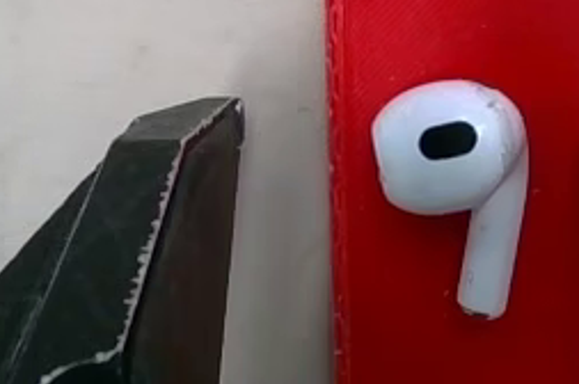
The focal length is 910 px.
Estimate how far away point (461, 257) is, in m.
0.113
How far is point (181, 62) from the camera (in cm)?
10.9
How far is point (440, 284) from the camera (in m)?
0.113
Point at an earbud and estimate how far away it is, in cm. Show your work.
Position in the image: (449, 140)
Edge pixels: (387, 198), (525, 198)
Span in pixels = 525 − 387 = 138 px
True span ≈ 1.6 cm
Depth = focal length × true span ÷ span in pixels = 910 × 1.6 ÷ 138 = 10.6 cm
